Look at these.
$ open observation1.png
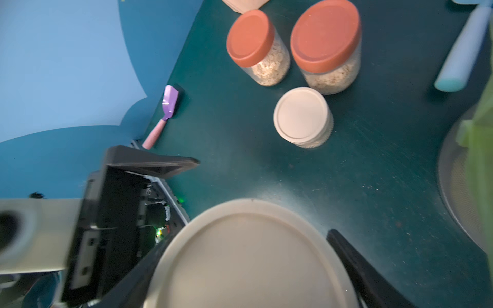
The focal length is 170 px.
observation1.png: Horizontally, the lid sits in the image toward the right.
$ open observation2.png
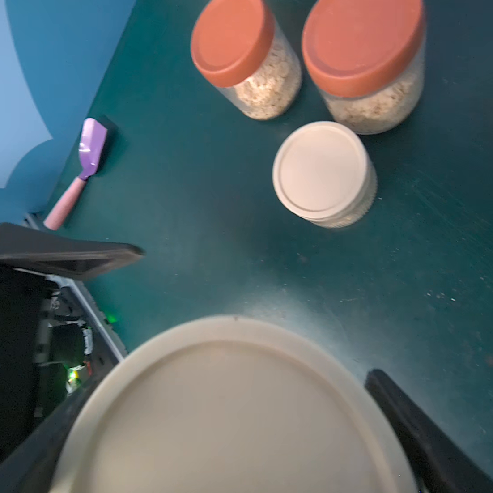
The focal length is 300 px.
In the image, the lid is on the right.
